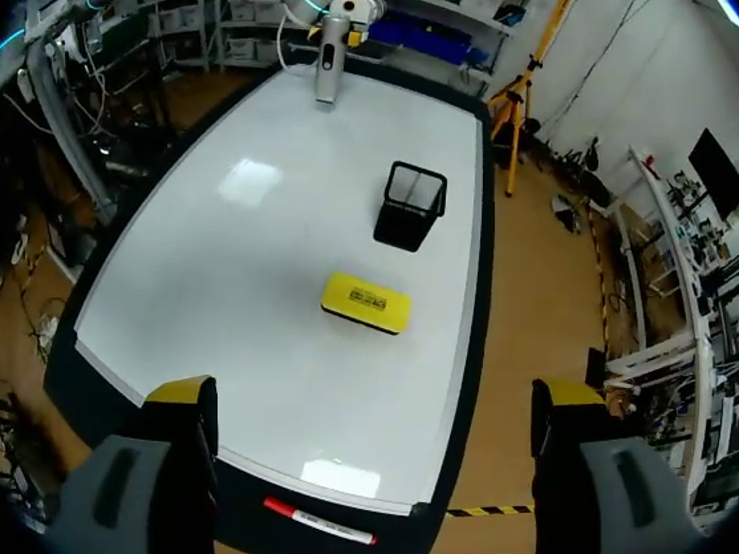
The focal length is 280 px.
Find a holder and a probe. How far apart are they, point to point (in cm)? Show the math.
Holder: at (409, 207), depth: about 33.9 cm
Probe: at (325, 73), depth: about 44.1 cm
Gap in the image plane: about 32.1 cm
Depth gap = 44.1 - 33.9 = 10.2 cm
Straight-line distance = sqrt(gap in the image plane^2 + depth gap^2) = sqrt(32.1^2 + 10.2^2) = 33.7 cm
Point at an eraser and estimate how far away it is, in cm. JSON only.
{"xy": [364, 302], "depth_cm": 34.3}
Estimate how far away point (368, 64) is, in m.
0.734
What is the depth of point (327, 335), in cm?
34.0
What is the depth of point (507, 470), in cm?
91.1
